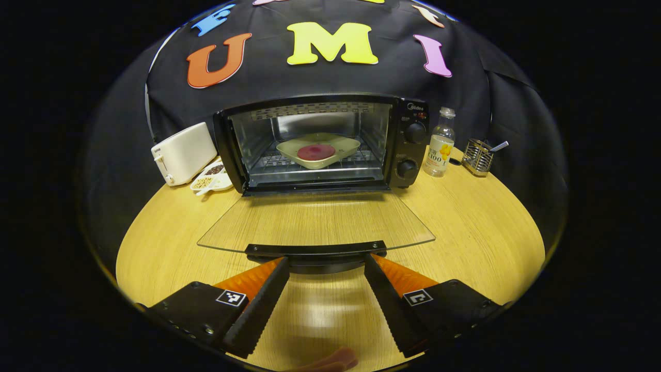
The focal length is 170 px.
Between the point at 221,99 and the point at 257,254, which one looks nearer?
the point at 257,254

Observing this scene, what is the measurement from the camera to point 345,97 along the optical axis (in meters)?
0.197

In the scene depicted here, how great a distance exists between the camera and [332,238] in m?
0.231

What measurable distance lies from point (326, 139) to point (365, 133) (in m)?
0.099

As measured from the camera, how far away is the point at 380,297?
0.292ft

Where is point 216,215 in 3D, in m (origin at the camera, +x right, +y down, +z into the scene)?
(-0.231, 0.061, 0.280)

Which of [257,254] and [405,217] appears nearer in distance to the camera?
[257,254]

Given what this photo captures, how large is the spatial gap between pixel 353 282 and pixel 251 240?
0.169 metres

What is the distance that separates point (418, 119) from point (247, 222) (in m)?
0.346

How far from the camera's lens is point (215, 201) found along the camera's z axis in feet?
1.043

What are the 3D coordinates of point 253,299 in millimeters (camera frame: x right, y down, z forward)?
(-44, 74, 69)

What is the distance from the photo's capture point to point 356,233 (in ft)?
0.779

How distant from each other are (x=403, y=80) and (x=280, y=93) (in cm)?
51.5

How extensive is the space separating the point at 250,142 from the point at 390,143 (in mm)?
260

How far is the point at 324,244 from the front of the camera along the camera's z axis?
0.224 m

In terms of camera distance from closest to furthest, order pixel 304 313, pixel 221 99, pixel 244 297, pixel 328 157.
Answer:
1. pixel 244 297
2. pixel 304 313
3. pixel 328 157
4. pixel 221 99

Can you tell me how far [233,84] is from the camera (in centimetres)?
44.9

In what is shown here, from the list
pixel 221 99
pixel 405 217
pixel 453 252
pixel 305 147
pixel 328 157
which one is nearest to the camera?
pixel 453 252

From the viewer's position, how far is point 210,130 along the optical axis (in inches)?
21.28

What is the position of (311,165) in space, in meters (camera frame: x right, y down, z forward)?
(-0.031, -0.048, 0.290)

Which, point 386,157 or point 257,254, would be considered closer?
point 257,254

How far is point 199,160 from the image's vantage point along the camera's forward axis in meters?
0.419

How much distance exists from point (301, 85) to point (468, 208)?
68.9 centimetres
